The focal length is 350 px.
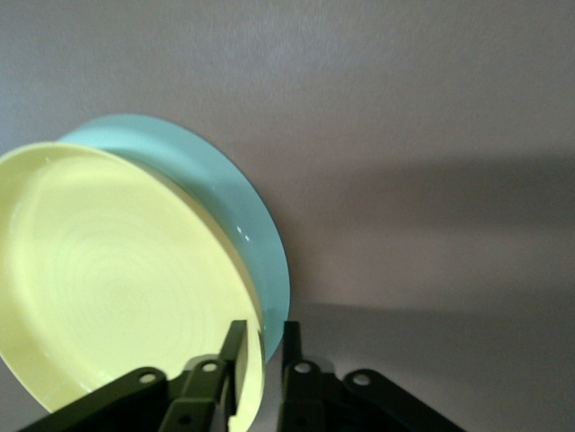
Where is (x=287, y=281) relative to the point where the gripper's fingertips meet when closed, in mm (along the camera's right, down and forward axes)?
(9, -27, 17)

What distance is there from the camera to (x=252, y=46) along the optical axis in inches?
6.15

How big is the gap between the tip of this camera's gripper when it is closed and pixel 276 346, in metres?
0.030

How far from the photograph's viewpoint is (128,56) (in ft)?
0.577

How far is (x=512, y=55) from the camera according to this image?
0.423 feet

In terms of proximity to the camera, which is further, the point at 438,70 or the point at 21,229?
the point at 21,229

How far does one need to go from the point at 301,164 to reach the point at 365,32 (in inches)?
2.40

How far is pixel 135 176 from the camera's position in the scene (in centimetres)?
17.5

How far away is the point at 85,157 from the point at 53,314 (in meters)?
0.119

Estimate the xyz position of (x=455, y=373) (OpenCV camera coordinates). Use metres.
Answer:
(0.082, 0.077, 0.171)

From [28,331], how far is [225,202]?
6.85 inches

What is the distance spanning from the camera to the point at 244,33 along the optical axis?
15.6 cm

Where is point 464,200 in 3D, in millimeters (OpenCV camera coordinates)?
(74, -7, 148)

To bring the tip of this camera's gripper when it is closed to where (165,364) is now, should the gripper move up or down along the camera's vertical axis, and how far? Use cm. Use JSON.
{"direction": "down", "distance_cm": 3.0}

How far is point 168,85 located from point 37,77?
0.286 feet

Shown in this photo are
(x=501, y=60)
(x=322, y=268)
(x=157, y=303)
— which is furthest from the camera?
(x=157, y=303)

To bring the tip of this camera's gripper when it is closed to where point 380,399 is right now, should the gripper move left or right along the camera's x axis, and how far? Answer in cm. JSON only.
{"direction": "right", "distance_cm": 3.7}

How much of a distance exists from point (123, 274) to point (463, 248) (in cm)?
18.0

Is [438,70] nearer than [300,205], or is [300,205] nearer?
[438,70]

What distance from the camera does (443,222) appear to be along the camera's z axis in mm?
153

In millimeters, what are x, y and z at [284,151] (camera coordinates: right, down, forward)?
(-3, -31, 165)

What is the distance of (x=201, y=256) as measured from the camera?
7.01 inches

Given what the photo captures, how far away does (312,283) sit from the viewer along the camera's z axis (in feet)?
0.591

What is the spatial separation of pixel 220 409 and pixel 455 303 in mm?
116

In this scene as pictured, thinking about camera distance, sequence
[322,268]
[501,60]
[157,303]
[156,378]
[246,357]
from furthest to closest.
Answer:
[157,303] → [322,268] → [246,357] → [501,60] → [156,378]

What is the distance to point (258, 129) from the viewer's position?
0.545ft

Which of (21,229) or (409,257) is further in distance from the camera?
(21,229)
